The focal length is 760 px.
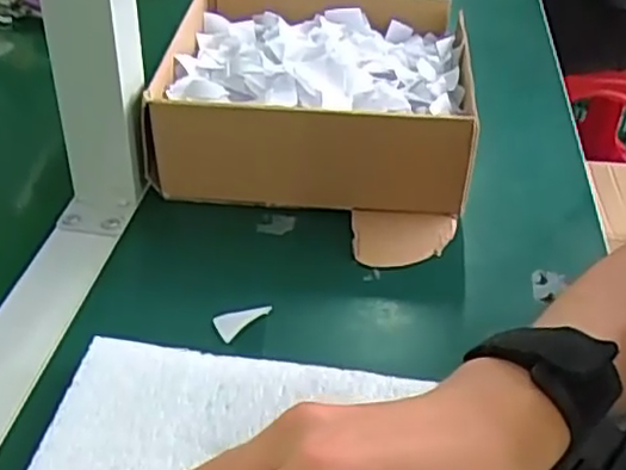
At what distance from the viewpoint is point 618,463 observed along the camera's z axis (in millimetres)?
297

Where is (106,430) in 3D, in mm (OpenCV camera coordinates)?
(-91, 86, 341)

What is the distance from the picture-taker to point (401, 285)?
0.439 m

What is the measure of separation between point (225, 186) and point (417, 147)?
0.122 m

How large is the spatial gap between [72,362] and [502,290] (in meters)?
0.236

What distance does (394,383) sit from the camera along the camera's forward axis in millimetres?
366

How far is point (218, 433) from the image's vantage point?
1.123 ft

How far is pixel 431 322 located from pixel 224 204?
0.512ft

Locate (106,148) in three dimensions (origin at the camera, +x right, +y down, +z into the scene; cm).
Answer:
(-12.6, -5.3, 46.8)

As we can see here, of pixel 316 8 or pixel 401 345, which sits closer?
pixel 401 345

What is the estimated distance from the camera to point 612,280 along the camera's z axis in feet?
1.185

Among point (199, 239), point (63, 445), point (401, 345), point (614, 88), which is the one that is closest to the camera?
point (63, 445)

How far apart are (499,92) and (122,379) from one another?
0.408 metres

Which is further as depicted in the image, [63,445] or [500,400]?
[63,445]

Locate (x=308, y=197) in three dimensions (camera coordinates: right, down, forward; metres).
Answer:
(-0.003, -0.024, 0.480)

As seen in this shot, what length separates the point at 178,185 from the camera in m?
0.481

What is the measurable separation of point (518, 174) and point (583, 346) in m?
0.260

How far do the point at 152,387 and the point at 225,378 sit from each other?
1.35 inches

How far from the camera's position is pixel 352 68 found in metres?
0.505

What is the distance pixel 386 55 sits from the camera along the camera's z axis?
21.43 inches

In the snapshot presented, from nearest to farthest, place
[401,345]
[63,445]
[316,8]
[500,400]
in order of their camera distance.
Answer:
[500,400] → [63,445] → [401,345] → [316,8]

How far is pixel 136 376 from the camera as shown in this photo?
36.5 cm

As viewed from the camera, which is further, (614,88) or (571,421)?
(614,88)
